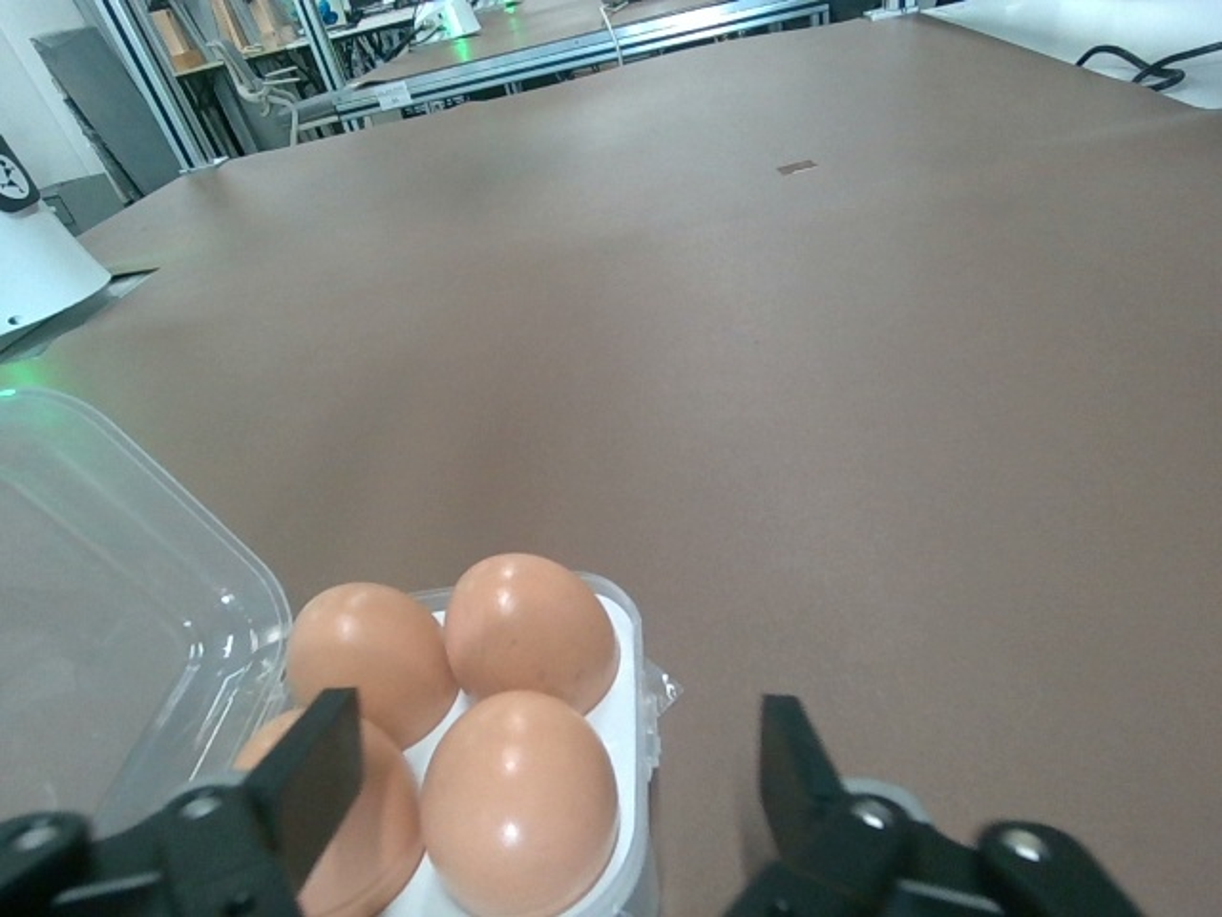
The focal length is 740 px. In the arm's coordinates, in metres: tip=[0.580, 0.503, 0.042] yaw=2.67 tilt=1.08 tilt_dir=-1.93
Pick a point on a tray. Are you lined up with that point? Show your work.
Tray: pixel (644, 711)
Going straight down, the gripper lands at: (567, 730)
Offset right in the picture ≈ 0.016 m
Offset up in the picture ≈ 0.010 m
Picture right, in the arm's axes = (cos(yaw), sin(yaw)) = (cos(2.67), sin(2.67)) = (-0.891, 0.454)
Picture up, in the arm's axes = (-sin(yaw), cos(yaw)) = (-0.454, -0.891)
Move = offset right × picture right + offset up × picture up = 0.016 × (-0.891, 0.454) + 0.010 × (-0.454, -0.891) = (-0.019, -0.002) m
Goal = tip + move = (0.580, 0.503) + (-0.019, -0.002) = (0.561, 0.501) m
Length of the move = √((-0.019)² + (-0.002)²) = 0.019 m
Lined up (within 0.02 m)? 0.019 < 0.02, so yes
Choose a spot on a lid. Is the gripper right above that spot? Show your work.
Lid: pixel (115, 572)
Going straight down, the gripper lands at: (567, 730)
Offset right in the picture ≈ -0.118 m
Offset up in the picture ≈ 0.044 m
Picture right, in the arm's axes = (cos(yaw), sin(yaw)) = (cos(2.67), sin(2.67)) = (-0.891, 0.454)
Picture up, in the arm's axes = (-sin(yaw), cos(yaw)) = (-0.454, -0.891)
Move = offset right × picture right + offset up × picture up = -0.118 × (-0.891, 0.454) + 0.044 × (-0.454, -0.891) = (0.085, -0.093) m
Goal = tip + move = (0.580, 0.503) + (0.085, -0.093) = (0.665, 0.410) m
Length of the move = √(0.085² + (-0.093)²) = 0.126 m
Lined up (within 0.02 m)? 0.126 ≥ 0.02, so no
